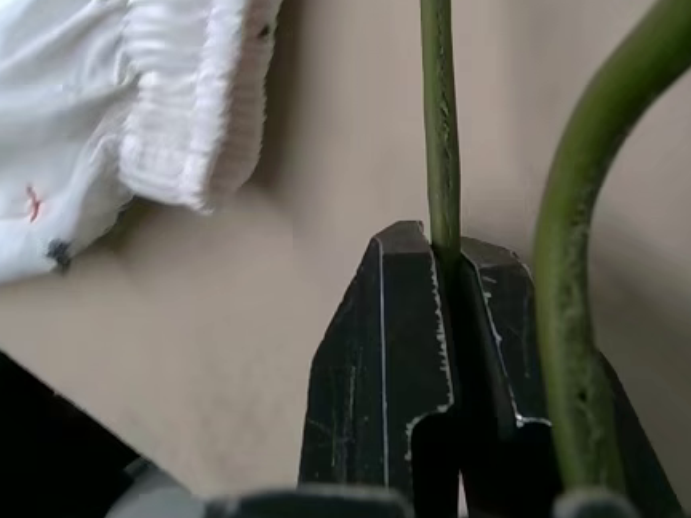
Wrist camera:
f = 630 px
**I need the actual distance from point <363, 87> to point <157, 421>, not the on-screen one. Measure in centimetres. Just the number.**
10.1

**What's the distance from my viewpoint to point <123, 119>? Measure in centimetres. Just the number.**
13.6

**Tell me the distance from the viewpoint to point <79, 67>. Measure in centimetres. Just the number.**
13.9

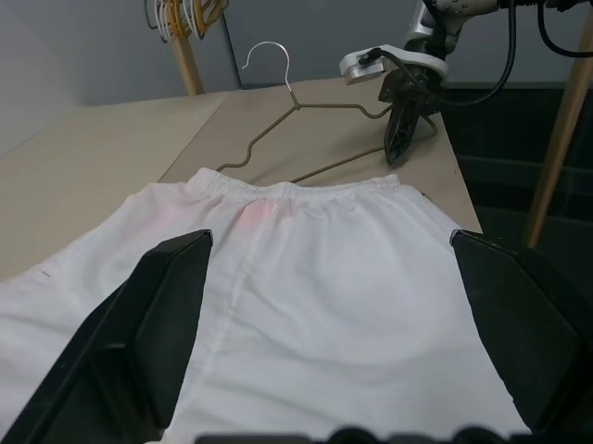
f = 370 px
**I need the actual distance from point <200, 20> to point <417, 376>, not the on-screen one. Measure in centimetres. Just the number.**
64.7

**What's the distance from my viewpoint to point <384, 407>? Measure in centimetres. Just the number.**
22.0

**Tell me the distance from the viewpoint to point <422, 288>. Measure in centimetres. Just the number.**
28.1

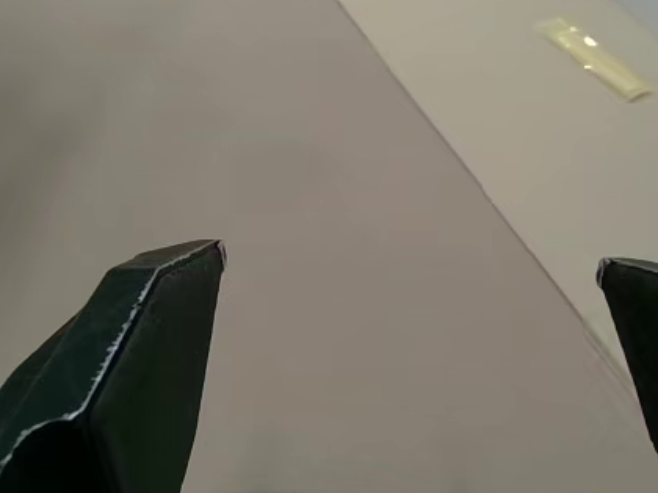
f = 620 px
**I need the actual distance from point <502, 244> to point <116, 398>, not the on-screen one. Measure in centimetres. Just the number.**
36.7

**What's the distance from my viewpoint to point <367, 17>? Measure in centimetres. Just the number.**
54.9

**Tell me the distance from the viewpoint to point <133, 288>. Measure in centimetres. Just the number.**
7.4

